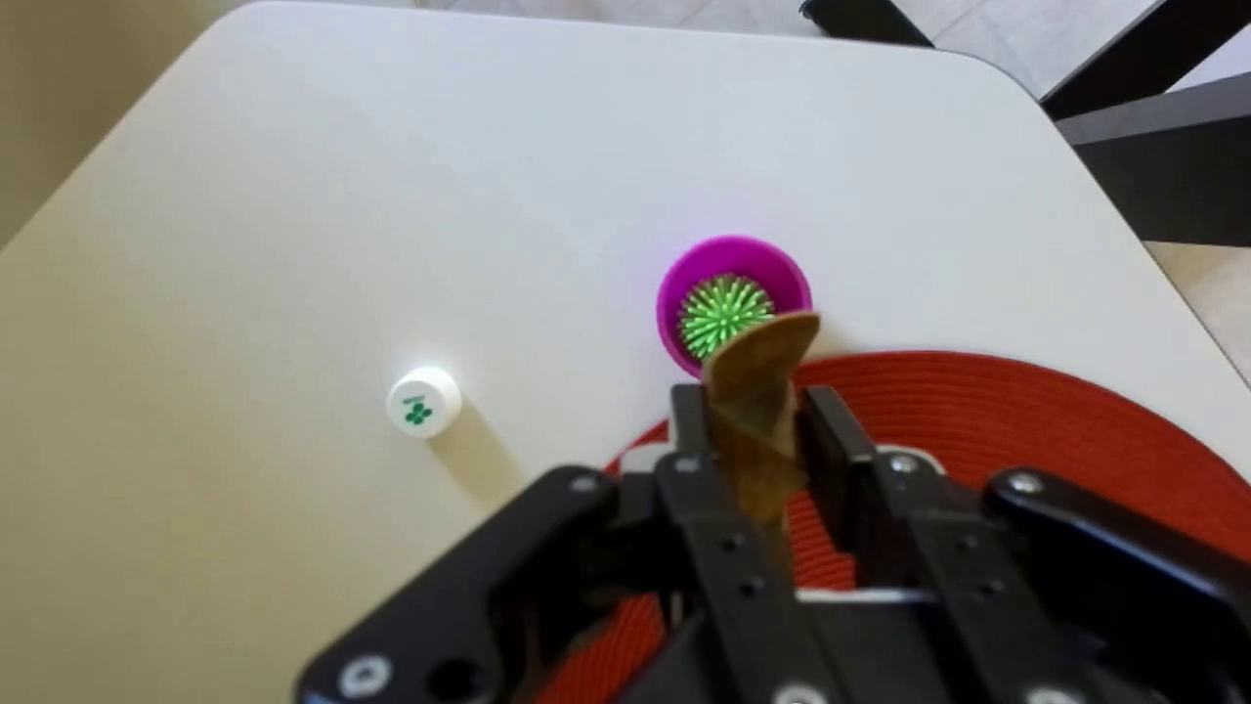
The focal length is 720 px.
For the white cap at (423, 399) to end up at the round red placemat at (1001, 414), does it shift right or left?
right
Hey, quick question: would the white cap at (423, 399) be narrow enough for the gripper if the fingers open to 50 millimetres? Write 1 for yes and 0 for no.
1
